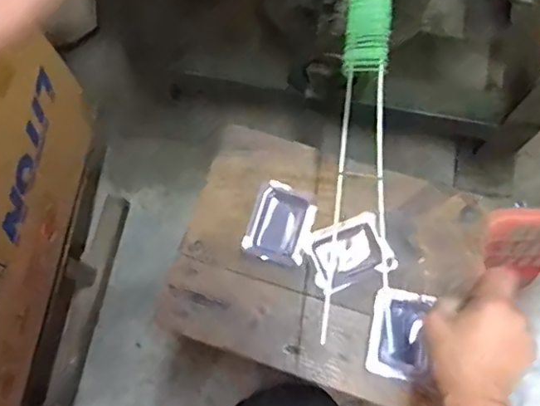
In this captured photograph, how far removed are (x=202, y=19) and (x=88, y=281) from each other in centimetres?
53.5

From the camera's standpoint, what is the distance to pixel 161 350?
1077 mm

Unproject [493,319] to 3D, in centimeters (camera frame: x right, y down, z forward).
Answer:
(18.1, 9.4, 46.4)

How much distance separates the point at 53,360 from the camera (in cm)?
101.3

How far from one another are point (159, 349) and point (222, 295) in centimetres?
50.7

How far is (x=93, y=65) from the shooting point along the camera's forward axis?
49.36 inches

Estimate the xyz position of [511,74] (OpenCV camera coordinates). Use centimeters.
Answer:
(46.2, -24.7, 108.9)

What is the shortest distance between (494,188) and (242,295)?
0.701 meters

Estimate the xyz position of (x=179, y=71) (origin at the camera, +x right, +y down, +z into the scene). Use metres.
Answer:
(-0.174, -0.252, 1.074)

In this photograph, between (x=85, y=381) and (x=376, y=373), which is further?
(x=85, y=381)

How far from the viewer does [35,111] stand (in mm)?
708

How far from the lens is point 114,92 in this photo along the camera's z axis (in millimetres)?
1207

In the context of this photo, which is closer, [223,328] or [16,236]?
[223,328]

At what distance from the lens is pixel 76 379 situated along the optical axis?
1038mm

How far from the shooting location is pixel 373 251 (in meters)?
0.611

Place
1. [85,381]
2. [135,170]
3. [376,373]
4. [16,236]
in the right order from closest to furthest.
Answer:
1. [376,373]
2. [16,236]
3. [85,381]
4. [135,170]

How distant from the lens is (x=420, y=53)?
48.92 inches

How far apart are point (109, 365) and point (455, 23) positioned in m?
1.028

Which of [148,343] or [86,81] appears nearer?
[148,343]

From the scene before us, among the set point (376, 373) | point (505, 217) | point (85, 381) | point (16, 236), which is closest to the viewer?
point (376, 373)

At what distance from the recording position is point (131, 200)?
3.684 ft

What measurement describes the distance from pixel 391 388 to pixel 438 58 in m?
0.862

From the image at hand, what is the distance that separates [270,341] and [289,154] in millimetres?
216
